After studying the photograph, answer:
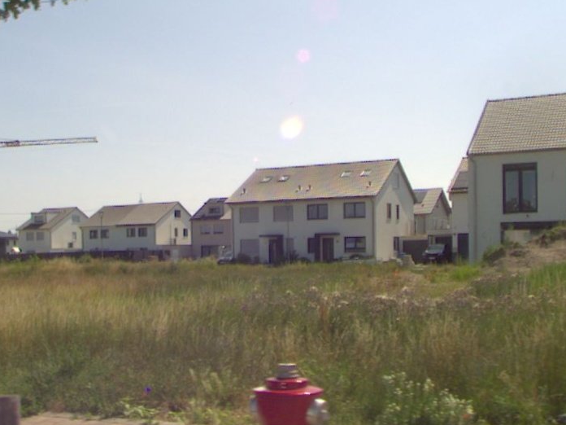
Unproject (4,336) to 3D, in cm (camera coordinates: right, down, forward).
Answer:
(-339, 145, 934)

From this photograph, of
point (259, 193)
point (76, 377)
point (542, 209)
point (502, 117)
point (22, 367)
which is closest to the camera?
point (76, 377)

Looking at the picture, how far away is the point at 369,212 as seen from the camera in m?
70.2

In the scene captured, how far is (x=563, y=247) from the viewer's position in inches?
1291

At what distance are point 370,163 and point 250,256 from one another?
14134 millimetres

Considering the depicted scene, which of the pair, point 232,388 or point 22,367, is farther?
point 22,367

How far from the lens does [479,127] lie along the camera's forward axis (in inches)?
1777

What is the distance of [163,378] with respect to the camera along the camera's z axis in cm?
760

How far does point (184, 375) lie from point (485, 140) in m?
38.0

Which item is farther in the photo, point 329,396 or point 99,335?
point 99,335

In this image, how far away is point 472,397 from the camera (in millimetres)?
7007

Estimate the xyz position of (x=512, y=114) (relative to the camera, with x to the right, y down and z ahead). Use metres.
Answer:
(12.41, -5.07, 45.89)

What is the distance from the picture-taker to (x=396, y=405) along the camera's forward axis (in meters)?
6.78

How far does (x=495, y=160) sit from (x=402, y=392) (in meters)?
36.4

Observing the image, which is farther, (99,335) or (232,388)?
(99,335)

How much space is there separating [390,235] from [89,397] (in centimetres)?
6765

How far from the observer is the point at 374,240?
69925 millimetres

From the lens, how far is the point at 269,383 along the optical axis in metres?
8.37

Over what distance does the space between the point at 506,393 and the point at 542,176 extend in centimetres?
3608

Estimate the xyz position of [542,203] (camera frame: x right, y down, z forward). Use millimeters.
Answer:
(12562, -351, 41035)

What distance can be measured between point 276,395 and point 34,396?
88.6 inches

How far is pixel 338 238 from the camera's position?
71206mm

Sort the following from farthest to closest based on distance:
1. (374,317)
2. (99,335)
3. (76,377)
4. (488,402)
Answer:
1. (374,317)
2. (99,335)
3. (76,377)
4. (488,402)
